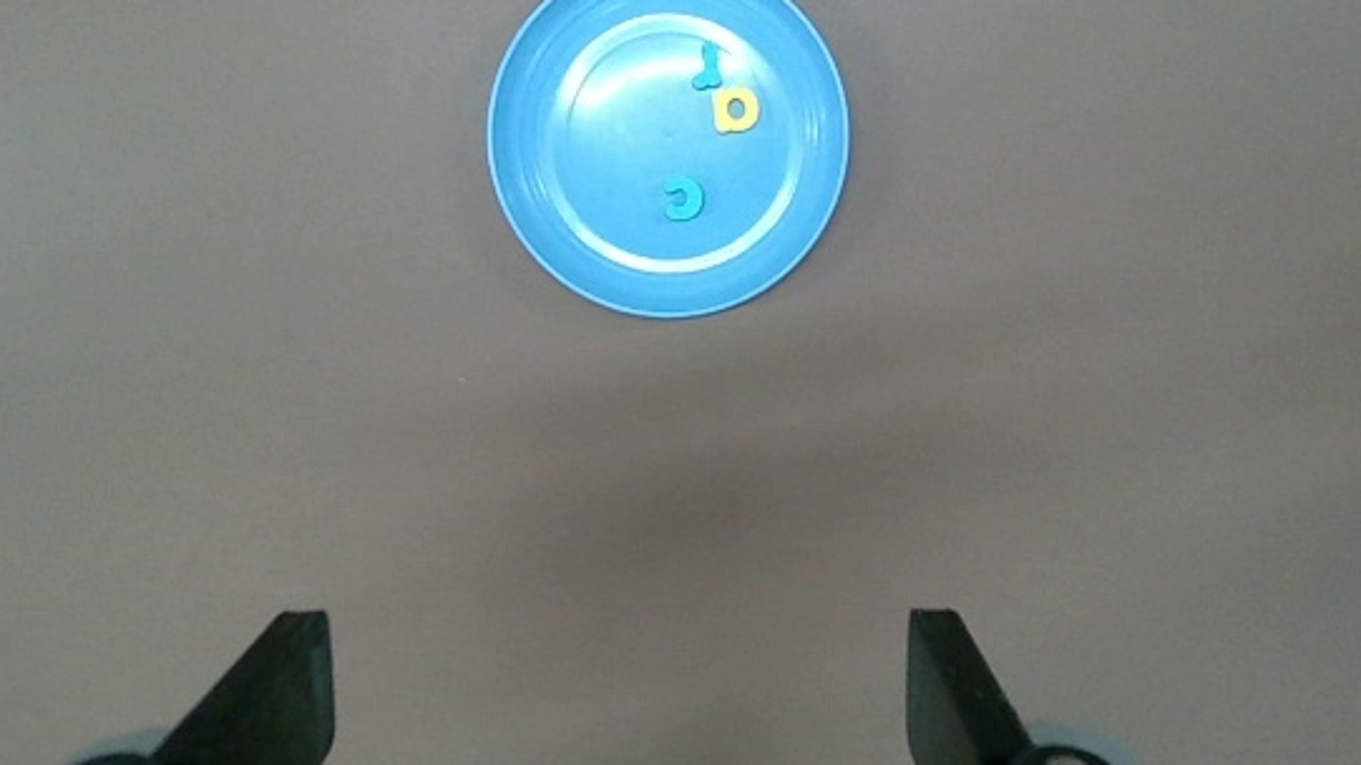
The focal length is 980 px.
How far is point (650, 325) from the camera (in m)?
0.568
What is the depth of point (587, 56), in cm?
54.5
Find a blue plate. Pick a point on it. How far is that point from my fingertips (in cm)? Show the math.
Where the fingertips would meet: pixel (623, 631), depth: about 16.4 cm
Blue plate: pixel (667, 119), depth: about 54.9 cm
Forward = object depth - fingertip depth = 54.9 - 16.4 = 38.5 cm
Right of the fingertips: about 0.1 cm
Down from the fingertips: about -14.3 cm
Distance = sqrt(forward^2 + right^2 + down^2) = sqrt(38.5^2 + 0.1^2 + (-14.3)^2) = 41.1 cm
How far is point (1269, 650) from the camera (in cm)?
58.3
